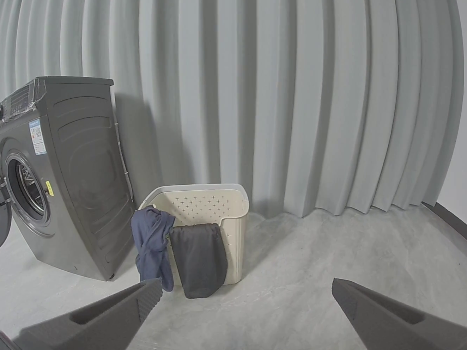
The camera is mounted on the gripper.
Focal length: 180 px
Question: Grasp planning: width of the dark grey garment near x=198, y=248?
Answer: 0.165 m

Question: Of the two, the cream laundry basket and the navy garment near x=151, y=225, which is closest to the camera?
Answer: the navy garment

